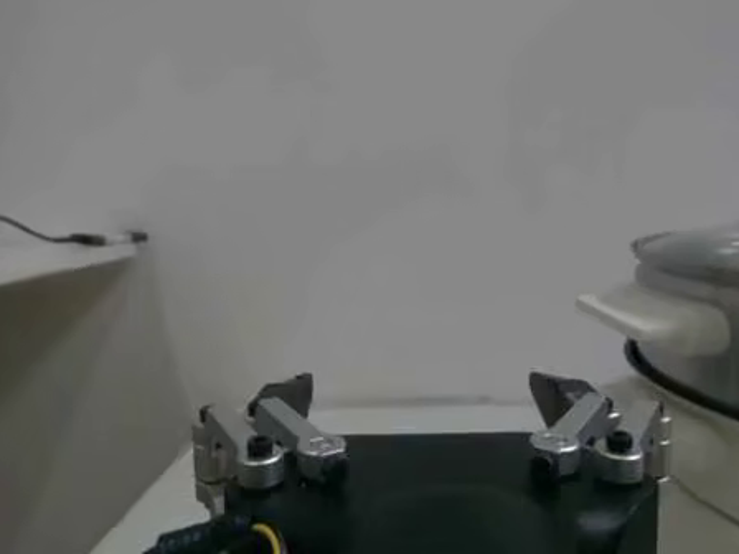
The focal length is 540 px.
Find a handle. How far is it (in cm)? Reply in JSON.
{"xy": [677, 325], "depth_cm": 25.5}
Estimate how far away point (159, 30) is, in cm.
62.2
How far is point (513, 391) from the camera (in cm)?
65.6
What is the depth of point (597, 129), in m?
0.62
